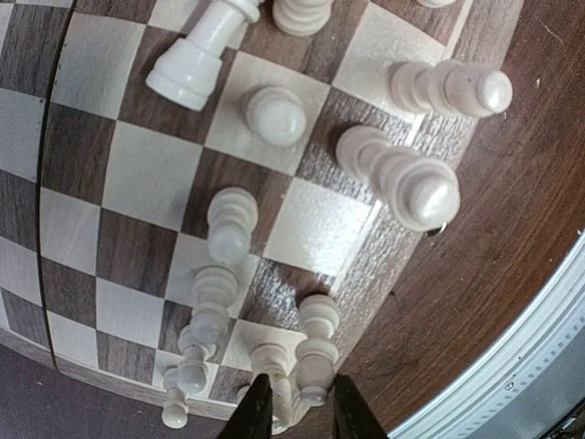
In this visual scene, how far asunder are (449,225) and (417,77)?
86 mm

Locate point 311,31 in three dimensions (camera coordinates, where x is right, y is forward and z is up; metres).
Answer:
(0.003, 0.074, 0.055)

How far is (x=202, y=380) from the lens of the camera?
9.7cm

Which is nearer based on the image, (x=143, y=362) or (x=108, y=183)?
(x=108, y=183)

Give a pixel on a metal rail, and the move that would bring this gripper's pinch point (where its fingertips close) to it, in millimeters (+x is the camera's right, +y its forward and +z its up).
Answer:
[539, 366], offset (238, 129, -85)

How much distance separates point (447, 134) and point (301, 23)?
6.1 cm

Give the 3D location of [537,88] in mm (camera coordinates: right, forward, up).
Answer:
(121, 114, 71)

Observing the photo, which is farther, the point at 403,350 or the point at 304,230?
the point at 403,350

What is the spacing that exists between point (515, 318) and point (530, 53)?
17.8cm

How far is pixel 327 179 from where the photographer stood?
9.8cm

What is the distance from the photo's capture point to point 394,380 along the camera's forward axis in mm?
190

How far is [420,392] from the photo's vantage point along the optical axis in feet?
0.665

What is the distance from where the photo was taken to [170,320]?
0.114m

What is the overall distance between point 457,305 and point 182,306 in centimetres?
15.1

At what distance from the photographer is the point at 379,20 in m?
0.077

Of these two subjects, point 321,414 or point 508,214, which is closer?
point 508,214

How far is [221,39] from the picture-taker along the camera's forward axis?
66mm

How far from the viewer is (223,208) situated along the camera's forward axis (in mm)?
88
